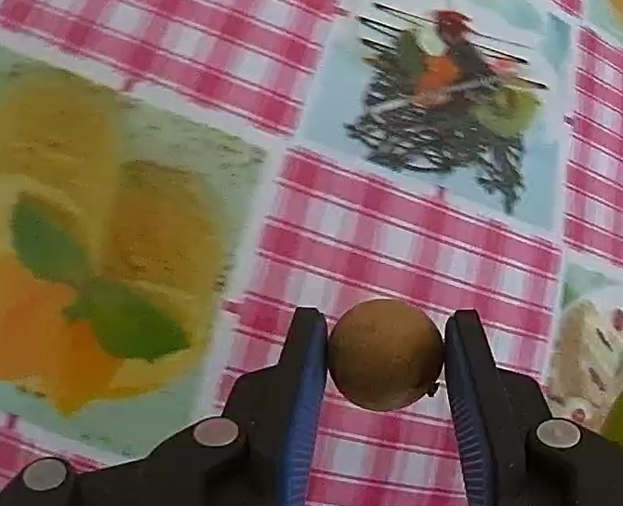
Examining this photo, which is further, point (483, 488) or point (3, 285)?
point (3, 285)

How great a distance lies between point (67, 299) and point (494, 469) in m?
0.142

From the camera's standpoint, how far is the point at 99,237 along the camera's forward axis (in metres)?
0.176

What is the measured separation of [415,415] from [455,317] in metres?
0.095

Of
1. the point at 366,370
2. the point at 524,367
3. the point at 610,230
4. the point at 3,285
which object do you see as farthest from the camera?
the point at 610,230

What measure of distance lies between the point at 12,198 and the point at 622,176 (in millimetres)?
261

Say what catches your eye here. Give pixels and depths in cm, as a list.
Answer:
- kiwi (386, 357): 11.3 cm

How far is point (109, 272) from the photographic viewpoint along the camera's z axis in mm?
175

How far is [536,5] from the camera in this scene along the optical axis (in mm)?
246

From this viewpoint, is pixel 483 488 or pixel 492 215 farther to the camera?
pixel 492 215

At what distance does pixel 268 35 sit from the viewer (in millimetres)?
203

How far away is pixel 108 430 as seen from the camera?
0.167 metres

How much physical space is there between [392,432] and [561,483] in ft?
0.423

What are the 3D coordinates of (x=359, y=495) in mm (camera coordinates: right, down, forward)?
(15, 85, 186)

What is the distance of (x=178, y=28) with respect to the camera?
193 mm

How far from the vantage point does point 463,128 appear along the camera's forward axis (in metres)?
0.223

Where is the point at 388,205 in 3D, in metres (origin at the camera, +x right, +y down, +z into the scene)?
(0.028, -0.017, 0.207)

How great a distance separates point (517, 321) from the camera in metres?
0.215
